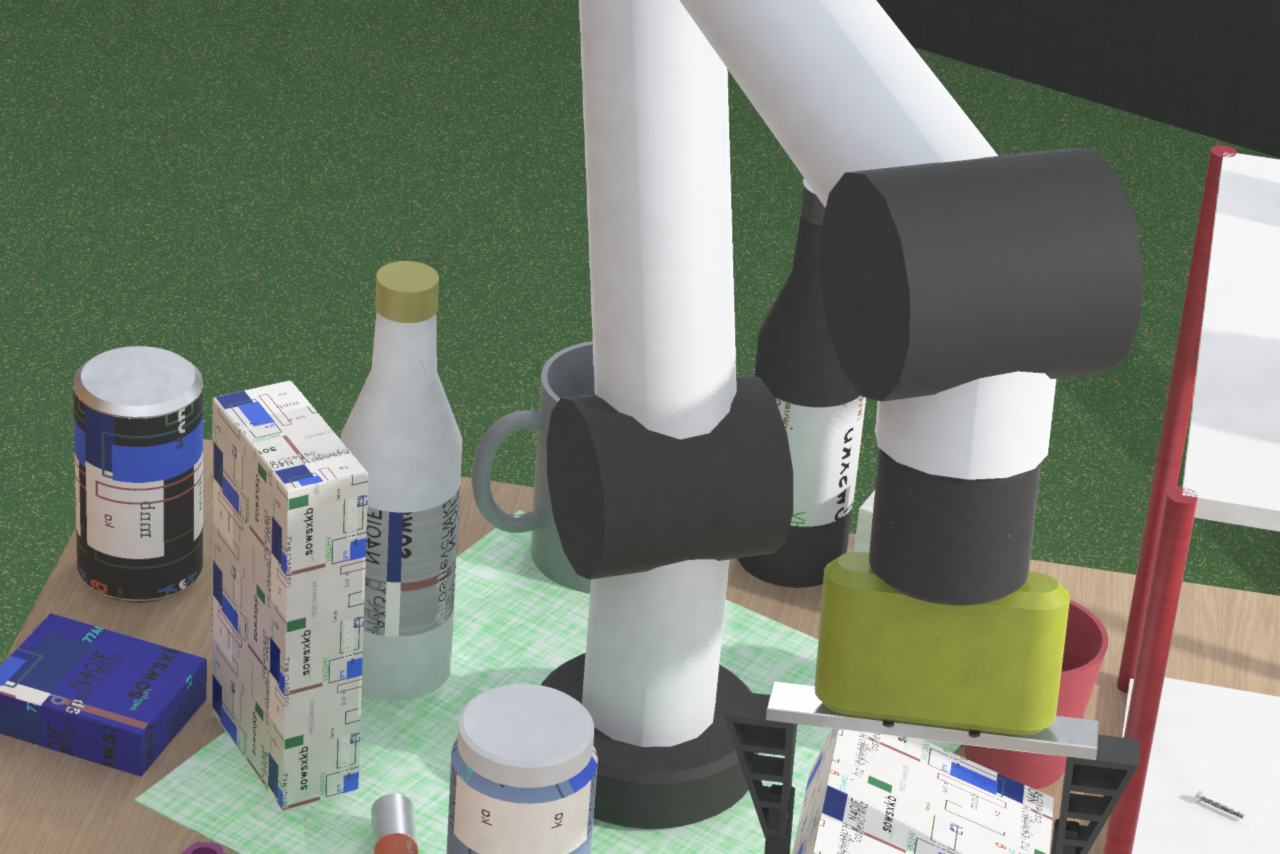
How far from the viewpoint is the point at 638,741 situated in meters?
1.696

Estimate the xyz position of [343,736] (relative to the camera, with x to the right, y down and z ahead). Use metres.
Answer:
(-0.143, 0.149, 1.684)

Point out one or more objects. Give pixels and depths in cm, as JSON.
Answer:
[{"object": "can", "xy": [138, 473], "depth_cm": 178.2}, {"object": "bottle", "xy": [407, 492], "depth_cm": 170.5}]

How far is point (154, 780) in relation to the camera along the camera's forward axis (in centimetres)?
170.7

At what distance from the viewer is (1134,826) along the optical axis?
148.7 cm

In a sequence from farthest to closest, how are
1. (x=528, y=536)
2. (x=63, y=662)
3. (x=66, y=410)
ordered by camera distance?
1. (x=66, y=410)
2. (x=528, y=536)
3. (x=63, y=662)

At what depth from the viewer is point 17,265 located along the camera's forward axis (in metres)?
3.883

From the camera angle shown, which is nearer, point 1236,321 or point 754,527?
point 1236,321

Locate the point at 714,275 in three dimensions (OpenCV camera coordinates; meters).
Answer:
(0.034, -0.069, 1.604)

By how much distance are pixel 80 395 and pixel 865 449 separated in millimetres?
1977

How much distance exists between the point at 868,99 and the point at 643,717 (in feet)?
1.449

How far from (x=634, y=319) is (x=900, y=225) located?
13.97 inches

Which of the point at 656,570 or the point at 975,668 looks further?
the point at 656,570

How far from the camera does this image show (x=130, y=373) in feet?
5.875

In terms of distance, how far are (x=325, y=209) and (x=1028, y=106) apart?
3.052 ft

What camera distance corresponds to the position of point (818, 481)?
6.061 ft

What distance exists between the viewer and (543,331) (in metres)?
3.841

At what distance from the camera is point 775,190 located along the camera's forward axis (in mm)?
4152
